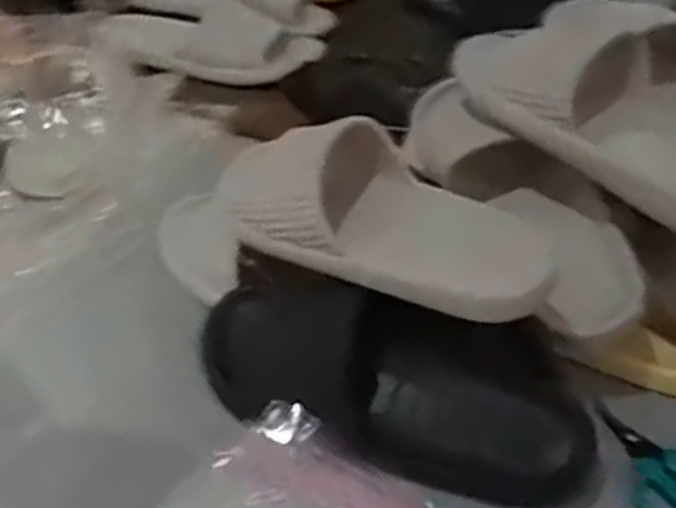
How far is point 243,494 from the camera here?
50.4cm

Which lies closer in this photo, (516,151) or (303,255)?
(303,255)

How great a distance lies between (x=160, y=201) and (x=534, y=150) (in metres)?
0.33

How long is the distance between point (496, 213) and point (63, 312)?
1.286 ft

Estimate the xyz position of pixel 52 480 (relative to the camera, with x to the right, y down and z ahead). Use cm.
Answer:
(-20.7, 16.4, 55.4)

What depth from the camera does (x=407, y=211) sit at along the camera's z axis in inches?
22.27

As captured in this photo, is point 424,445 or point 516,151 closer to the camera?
point 424,445

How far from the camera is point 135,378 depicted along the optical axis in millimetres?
607

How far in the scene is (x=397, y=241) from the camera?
0.54 m

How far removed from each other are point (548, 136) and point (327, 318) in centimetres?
21.0

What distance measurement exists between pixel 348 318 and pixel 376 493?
0.380 feet

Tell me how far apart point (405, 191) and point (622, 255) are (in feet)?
0.55

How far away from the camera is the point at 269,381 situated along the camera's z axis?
57.1cm

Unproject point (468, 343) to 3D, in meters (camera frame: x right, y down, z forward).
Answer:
(0.086, 0.062, 0.562)

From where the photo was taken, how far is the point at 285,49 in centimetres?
102.1

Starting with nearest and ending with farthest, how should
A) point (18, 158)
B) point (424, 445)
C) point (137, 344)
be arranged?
1. point (424, 445)
2. point (137, 344)
3. point (18, 158)

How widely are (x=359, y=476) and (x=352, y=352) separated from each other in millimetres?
83

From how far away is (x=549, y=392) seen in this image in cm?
56.9

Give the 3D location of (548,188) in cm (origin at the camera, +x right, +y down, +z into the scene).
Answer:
(15.5, -4.8, 64.2)

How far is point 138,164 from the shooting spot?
74.4 centimetres

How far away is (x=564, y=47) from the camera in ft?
2.39

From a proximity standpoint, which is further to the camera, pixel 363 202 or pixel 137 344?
pixel 137 344

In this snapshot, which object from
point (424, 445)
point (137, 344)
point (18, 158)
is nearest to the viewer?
point (424, 445)
